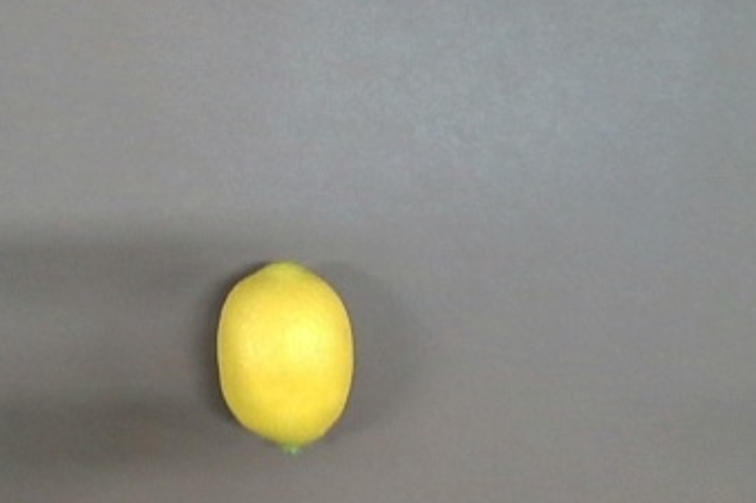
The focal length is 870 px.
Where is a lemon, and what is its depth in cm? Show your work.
Position in the image: (285, 327)
Edge pixels: (285, 262), (285, 448)
Apparent size = 448 - 262 = 186 px
Real size: about 8.6 cm
Depth = focal length * real size / apparent size = 870 * 8.6 / 186 = 40.2 cm
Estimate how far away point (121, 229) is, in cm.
43.9
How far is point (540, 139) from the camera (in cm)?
42.5
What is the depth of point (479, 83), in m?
0.421
